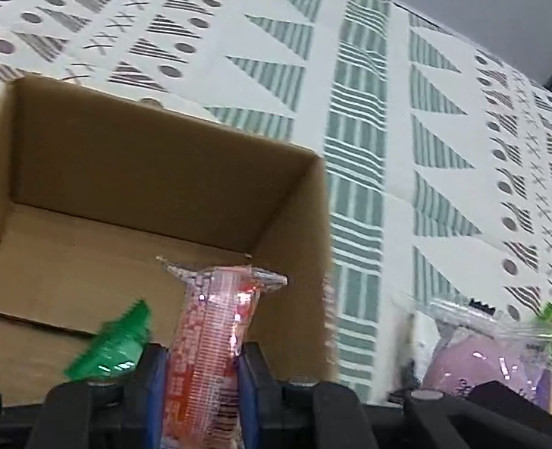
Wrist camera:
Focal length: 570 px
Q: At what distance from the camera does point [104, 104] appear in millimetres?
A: 244
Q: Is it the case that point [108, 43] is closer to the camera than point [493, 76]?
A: Yes.
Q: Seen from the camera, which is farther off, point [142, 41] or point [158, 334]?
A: point [142, 41]
